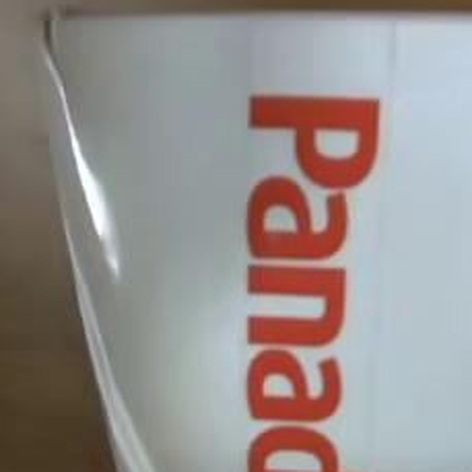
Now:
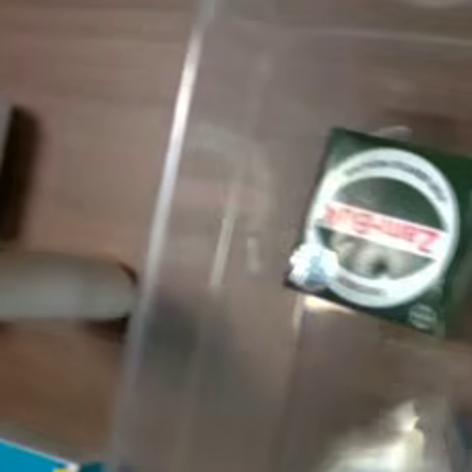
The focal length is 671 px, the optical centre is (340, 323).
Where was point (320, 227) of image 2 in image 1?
out of view
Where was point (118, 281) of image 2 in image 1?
out of view
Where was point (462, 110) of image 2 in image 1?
out of view
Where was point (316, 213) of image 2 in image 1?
out of view
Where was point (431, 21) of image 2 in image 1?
out of view
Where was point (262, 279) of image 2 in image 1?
out of view
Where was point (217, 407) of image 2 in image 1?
out of view
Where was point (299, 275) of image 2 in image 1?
out of view
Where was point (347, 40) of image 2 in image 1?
out of view
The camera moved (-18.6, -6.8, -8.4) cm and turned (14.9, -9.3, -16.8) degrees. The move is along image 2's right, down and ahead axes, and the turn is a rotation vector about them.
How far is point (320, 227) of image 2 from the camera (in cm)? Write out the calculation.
Same point in image 1: out of view, so can't triangulate
Estimated depth ≈ 24.7 cm
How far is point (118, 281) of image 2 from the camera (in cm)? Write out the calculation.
Same point in image 1: out of view, so can't triangulate
Estimated depth ≈ 29.9 cm
